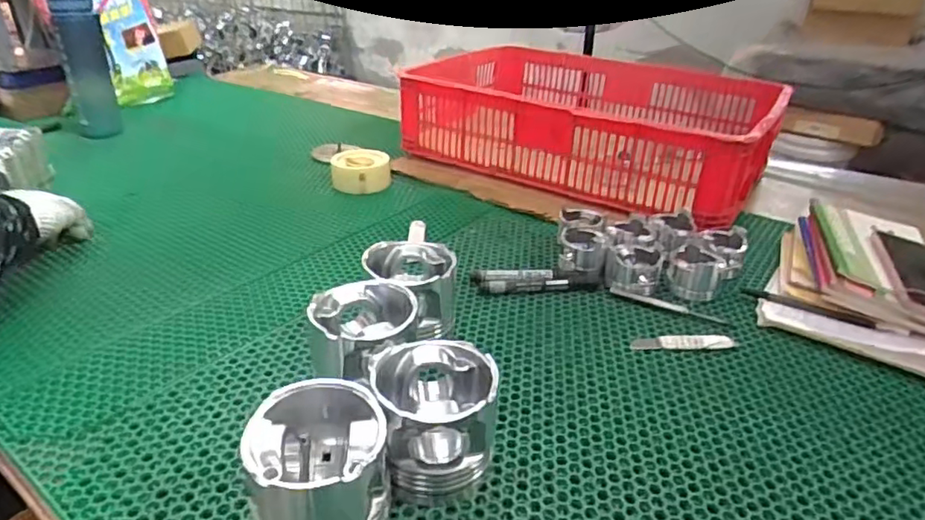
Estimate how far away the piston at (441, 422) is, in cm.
46.2
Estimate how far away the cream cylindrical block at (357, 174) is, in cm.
98.9
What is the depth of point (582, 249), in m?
0.730
